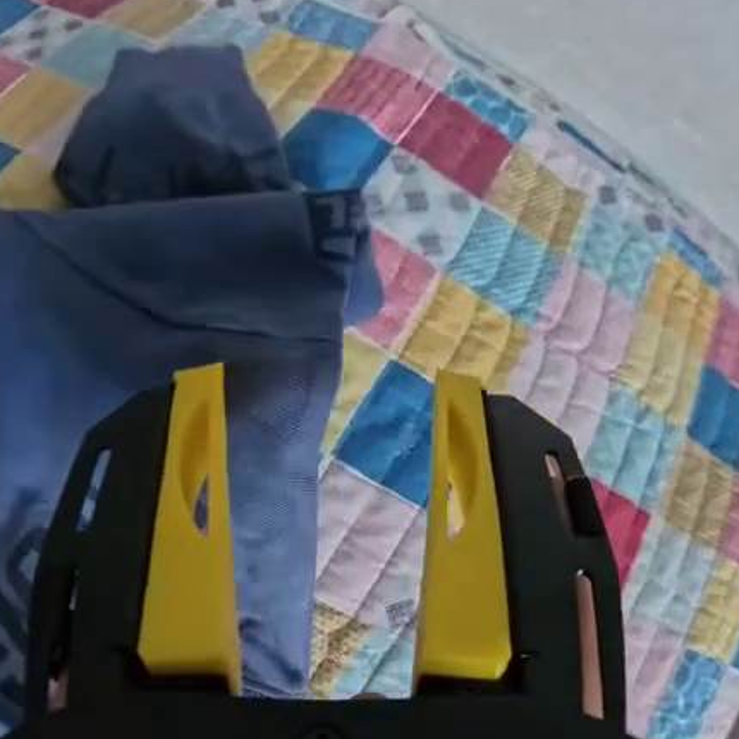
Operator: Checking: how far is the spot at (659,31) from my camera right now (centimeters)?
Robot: Maybe 25.9 cm.
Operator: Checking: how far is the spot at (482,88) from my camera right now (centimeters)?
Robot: Maybe 32.7 cm.
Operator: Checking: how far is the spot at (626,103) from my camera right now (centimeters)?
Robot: Maybe 32.1 cm.
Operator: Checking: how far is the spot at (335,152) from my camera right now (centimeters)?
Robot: Maybe 28.5 cm.
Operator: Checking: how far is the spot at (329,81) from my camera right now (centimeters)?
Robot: Maybe 30.1 cm.
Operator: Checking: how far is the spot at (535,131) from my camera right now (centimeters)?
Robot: Maybe 33.1 cm.
